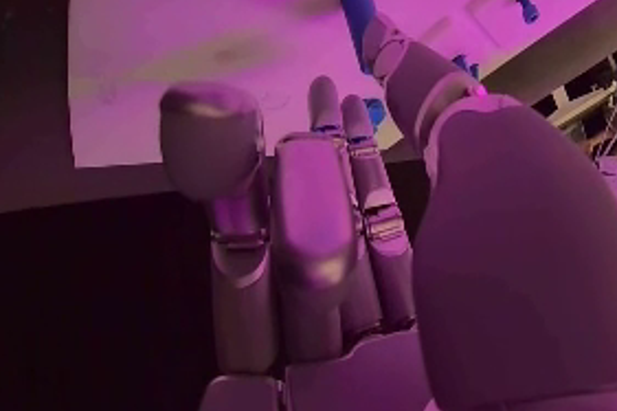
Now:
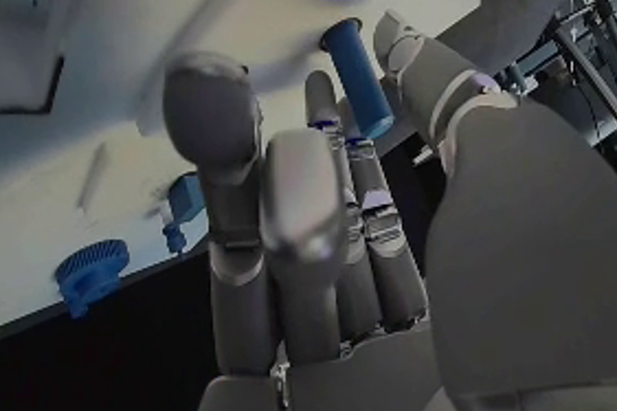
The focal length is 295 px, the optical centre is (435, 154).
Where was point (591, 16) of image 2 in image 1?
out of view
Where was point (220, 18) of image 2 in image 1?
out of view
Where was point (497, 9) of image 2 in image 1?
out of view
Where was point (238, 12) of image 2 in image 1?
out of view
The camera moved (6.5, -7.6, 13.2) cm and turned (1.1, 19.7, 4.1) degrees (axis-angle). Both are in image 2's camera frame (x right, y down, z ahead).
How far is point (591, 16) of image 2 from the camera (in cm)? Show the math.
Match in image 1: out of view, so can't triangulate
Estimated depth ≈ 69.1 cm
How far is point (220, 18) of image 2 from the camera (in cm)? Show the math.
Match in image 1: out of view, so can't triangulate
Estimated depth ≈ 7.7 cm
